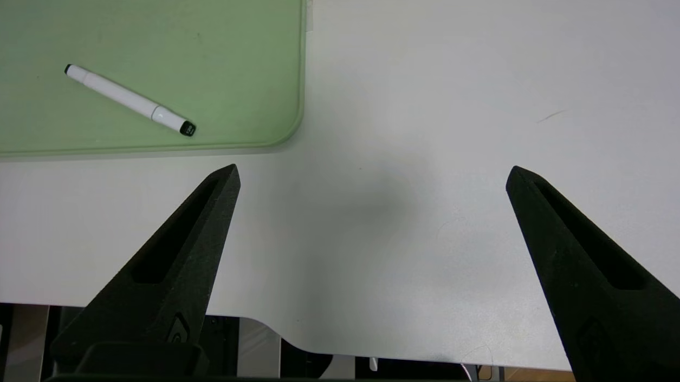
**The point at (530,357) is less than 50 centimetres from camera, true?**
Yes

**The green tray at (236,50) further away than the point at (569,368)?**
Yes

**From where this photo was taken, how far away is the point at (92,46)?**
35.5 centimetres

